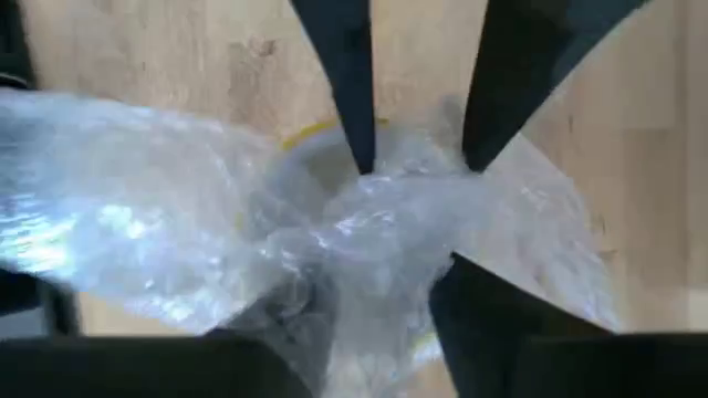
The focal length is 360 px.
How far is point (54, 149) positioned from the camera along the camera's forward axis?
0.615 feet

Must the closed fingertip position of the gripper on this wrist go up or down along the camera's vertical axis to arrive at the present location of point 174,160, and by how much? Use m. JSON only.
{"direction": "up", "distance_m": 0.041}

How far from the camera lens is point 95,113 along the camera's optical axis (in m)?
0.196

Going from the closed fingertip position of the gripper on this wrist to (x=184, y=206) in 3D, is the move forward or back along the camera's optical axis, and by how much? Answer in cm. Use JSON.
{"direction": "forward", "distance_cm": 8.9}

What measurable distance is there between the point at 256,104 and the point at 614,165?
9.64 inches

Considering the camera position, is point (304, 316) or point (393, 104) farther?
point (393, 104)

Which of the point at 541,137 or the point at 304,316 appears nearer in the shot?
the point at 304,316

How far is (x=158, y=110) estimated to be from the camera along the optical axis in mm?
206

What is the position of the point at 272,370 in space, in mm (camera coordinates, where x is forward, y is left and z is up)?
(43, 10, -20)

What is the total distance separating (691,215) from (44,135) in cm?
41.7

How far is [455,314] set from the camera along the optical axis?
8.2 cm

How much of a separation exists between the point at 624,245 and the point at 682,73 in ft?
0.415

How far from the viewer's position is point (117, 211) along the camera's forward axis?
0.193m

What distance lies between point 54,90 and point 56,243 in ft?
0.285

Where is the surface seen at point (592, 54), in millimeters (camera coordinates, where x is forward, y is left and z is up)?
(239, -160, 98)

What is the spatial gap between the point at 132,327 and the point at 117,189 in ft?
0.272

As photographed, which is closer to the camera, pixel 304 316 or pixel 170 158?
pixel 304 316

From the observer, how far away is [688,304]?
0.867 ft

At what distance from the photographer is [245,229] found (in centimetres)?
19.8

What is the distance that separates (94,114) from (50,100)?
2.5cm

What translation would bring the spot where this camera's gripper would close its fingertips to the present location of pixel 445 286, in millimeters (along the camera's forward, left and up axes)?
(-22, -12, -3)

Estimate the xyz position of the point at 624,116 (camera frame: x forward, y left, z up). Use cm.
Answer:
(24.6, -18.7, 5.8)

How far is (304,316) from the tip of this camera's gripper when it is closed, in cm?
5.1

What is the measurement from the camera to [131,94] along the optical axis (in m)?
0.206

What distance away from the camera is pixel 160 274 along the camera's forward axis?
20.0 centimetres
